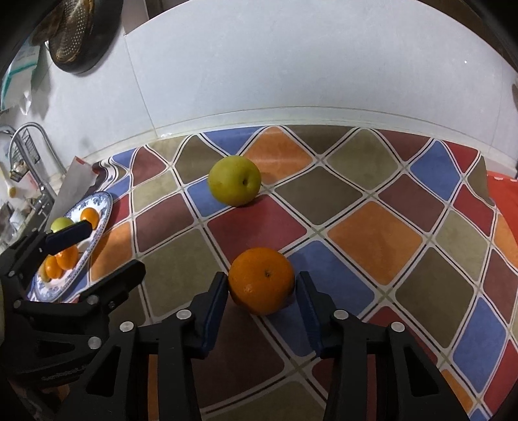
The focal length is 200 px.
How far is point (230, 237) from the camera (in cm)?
17.0
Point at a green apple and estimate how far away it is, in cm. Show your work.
Location: (234, 177)
Edge pixels: (223, 203), (245, 158)
Apparent size = sqrt((245 - 223)^2 + (203 - 158)^2) = 50 px
True size ≈ 4.6 cm
Distance from the camera = focal length * true size / apparent size = 200 * 4.6 / 50 = 18.4 cm
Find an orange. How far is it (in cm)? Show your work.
Location: (261, 278)
Edge pixels: (232, 262), (288, 297)
Apparent size = sqrt((288 - 232)^2 + (297 - 262)^2) = 66 px
True size ≈ 3.8 cm
Distance from the camera = focal length * true size / apparent size = 200 * 3.8 / 66 = 11.5 cm
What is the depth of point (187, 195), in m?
0.222
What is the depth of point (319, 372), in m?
0.090
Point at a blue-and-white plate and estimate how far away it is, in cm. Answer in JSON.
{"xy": [103, 199], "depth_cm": 24.5}
